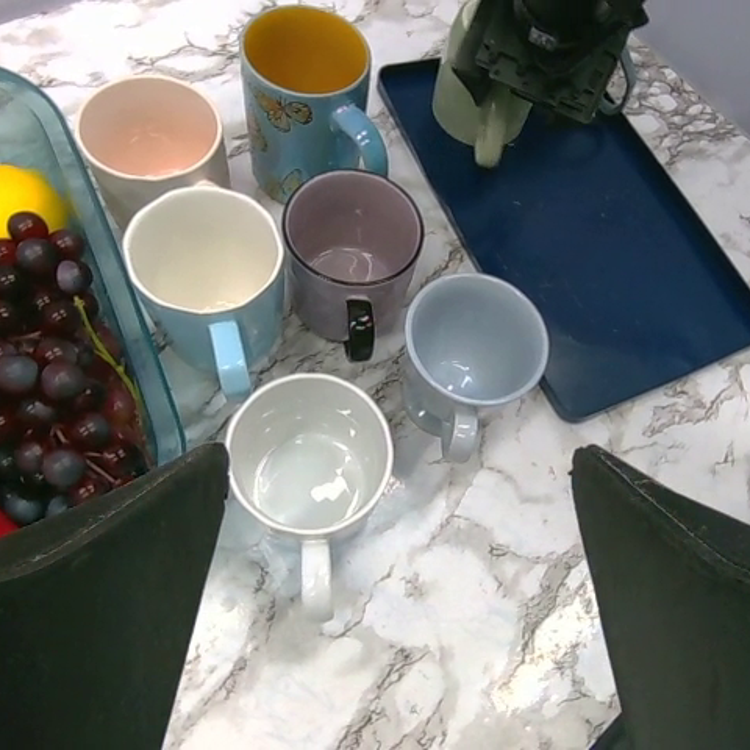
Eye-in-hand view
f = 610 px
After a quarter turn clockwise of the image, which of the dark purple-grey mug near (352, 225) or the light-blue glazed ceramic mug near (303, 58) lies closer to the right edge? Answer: The light-blue glazed ceramic mug.
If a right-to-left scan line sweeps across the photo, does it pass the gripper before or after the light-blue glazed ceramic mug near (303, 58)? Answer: Before.
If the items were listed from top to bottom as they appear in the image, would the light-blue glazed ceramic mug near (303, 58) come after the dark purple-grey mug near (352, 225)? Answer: No.
